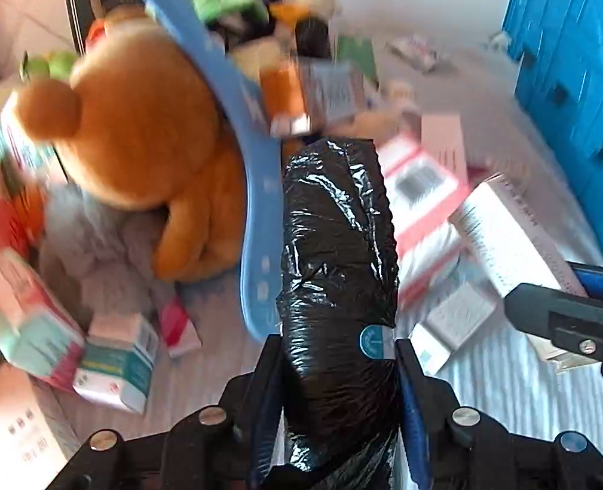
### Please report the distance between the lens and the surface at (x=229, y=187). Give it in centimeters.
23 centimeters.

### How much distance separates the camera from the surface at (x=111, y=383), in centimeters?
19 centimeters.

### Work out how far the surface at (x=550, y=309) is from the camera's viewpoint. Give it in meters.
0.11 meters.

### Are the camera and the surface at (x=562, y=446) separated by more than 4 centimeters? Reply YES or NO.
YES.

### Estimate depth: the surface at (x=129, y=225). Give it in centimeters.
22 centimeters.

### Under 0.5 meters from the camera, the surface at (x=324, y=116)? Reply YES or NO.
YES.

